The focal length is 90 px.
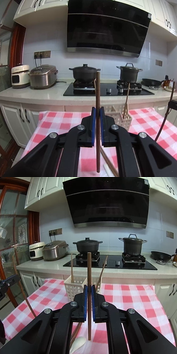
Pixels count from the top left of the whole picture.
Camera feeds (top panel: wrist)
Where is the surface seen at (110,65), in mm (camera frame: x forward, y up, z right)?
(1124, 297, 279)

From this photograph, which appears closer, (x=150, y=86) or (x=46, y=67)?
(x=46, y=67)

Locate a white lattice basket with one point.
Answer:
(120, 118)

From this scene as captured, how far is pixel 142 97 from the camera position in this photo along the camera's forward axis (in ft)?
2.043

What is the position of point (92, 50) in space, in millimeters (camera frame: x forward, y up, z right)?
(974, 430, 34)

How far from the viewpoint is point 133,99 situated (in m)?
0.593

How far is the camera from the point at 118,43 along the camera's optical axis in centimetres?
90.4

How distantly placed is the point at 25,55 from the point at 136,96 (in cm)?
146.2

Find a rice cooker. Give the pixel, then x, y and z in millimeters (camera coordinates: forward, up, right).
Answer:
[43, 76], at (747, 102, -410)

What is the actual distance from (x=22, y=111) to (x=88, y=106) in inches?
22.28

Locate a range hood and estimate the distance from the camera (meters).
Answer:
(107, 25), 0.755 meters

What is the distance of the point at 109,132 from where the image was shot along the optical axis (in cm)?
7.0

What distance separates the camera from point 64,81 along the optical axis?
1121 mm

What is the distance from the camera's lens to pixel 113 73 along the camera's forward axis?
115.3 centimetres

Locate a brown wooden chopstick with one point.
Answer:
(98, 90)

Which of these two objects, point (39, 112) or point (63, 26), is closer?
point (39, 112)

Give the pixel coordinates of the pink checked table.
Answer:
(164, 137)

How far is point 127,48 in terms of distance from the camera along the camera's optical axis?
937 millimetres

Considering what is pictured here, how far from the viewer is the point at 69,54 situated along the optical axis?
1064 mm

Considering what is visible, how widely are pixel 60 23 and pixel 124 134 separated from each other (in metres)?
1.318

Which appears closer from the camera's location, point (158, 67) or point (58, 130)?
point (58, 130)

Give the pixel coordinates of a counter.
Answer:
[32, 95]

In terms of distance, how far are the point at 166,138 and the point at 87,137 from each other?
0.493m
